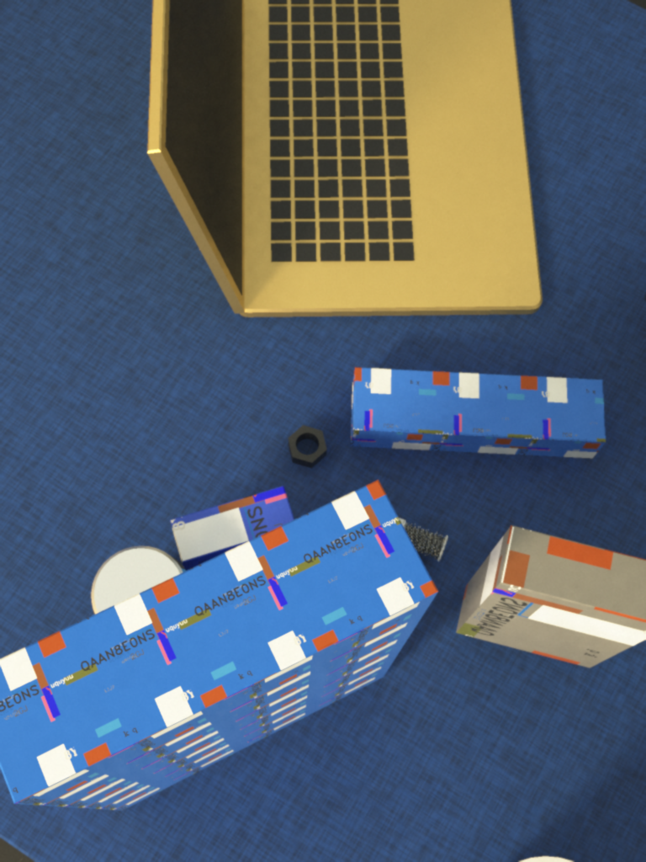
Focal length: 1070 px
Question: the depth at the nut located at (307, 435) in centimeters? Roughly is fine. Leave out the unit.
Answer: 79

Question: the depth at the laptop located at (348, 153) in centimeters? Roughly is fine. Leave out the unit.
Answer: 86

Question: the depth at the box located at (477, 412) in centimeters? Roughly is fine. Leave out the unit.
Answer: 76

Question: the depth at point (334, 616) in centimeters? Roughly is fine. Leave out the unit.
Answer: 45

Question: the depth at point (339, 524) in centimeters? Roughly is fine. Leave out the unit.
Answer: 47

Question: the depth at point (590, 404) in centimeters? Roughly is fine. Leave out the unit.
Answer: 77

Question: Point (633, 176) farther than point (523, 625) by in centimeters? Roughly is fine. Leave out the unit.
Answer: 21

Question: What depth does the camera see point (298, 19) at in centimeters? Roughly is fine. Leave out the unit.
Answer: 91

